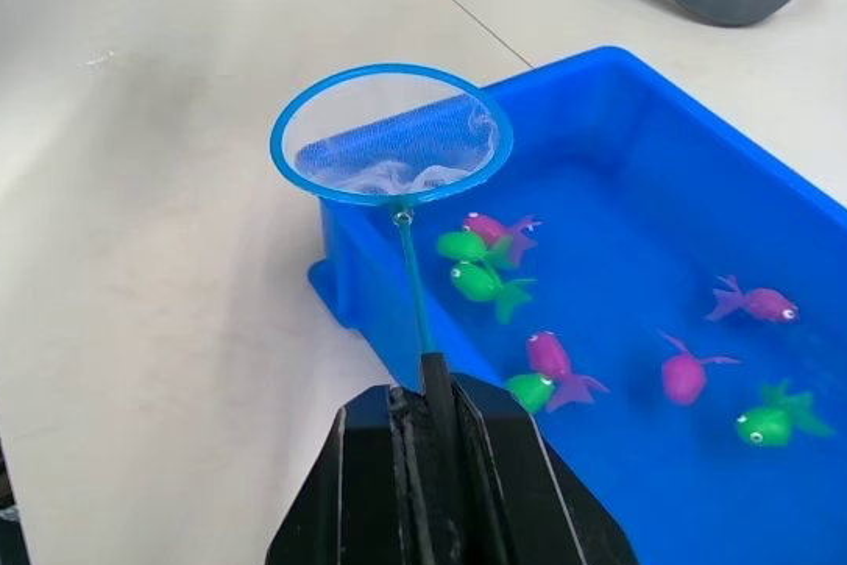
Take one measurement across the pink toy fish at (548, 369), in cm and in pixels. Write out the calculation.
True size ~ 3.3 cm
Endpoints: (527, 348), (580, 401)
Apparent size = sqrt((580 - 527)**2 + (401 - 348)**2) = 75 px
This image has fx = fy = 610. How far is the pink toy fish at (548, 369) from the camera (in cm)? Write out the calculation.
Depth = focal length * true size / apparent size = 610 * 3.3 / 75 = 26.8 cm
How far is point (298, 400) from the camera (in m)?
0.277
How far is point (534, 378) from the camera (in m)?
0.238
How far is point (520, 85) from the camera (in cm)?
27.8
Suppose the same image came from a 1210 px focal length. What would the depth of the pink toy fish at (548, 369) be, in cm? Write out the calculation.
Depth = focal length * true size / apparent size = 1210 * 3.3 / 75 = 53.2 cm
